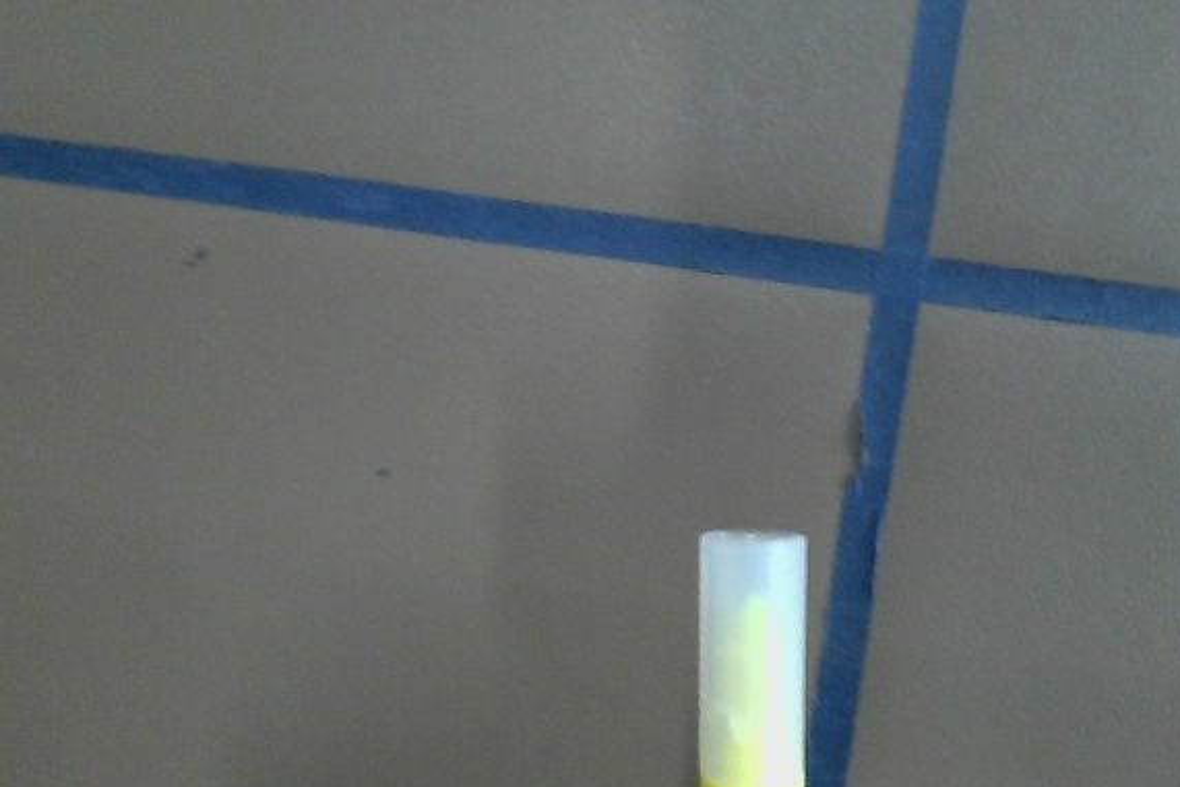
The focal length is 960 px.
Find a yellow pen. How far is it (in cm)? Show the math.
Location: (751, 569)
Opposite edges: (699, 760), (802, 761)
Size in pixels = sqrt((802 - 699)^2 + (761 - 760)^2) = 103 px
True size: about 1.4 cm
Depth = focal length * true size / size in pixels = 960 * 1.4 / 103 = 13.0 cm
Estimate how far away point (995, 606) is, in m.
0.212
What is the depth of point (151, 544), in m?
0.224
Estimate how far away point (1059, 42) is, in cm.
20.8
